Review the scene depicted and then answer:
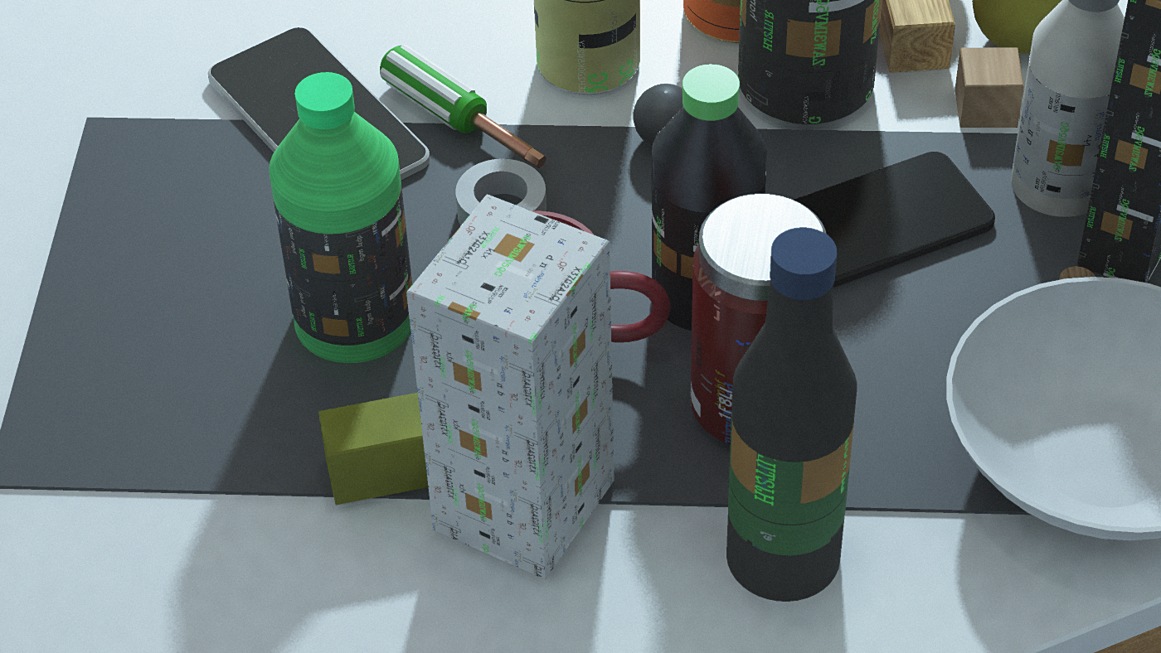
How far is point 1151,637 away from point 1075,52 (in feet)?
3.053

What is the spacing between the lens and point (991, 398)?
4.248 ft

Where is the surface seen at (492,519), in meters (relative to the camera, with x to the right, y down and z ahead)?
(-0.046, 0.100, 1.228)

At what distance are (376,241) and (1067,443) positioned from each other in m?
0.390

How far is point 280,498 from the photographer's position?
1.286m

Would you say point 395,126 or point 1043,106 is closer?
point 1043,106

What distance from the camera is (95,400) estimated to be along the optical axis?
1.332 metres

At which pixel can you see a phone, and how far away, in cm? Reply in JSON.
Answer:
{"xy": [898, 214], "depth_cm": 140.5}

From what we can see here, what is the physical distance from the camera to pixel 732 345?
48.56 inches

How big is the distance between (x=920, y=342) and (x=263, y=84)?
449mm

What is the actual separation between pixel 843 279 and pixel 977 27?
251 mm

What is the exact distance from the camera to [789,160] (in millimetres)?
1450

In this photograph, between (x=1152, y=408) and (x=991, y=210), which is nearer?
(x=1152, y=408)

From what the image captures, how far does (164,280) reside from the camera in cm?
139.4

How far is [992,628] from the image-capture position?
1219 millimetres

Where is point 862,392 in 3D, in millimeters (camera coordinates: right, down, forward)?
(157, 37, 1324)

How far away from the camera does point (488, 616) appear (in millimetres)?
1231

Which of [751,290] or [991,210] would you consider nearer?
[751,290]

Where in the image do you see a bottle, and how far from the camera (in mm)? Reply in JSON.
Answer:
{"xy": [791, 431], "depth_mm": 1131}
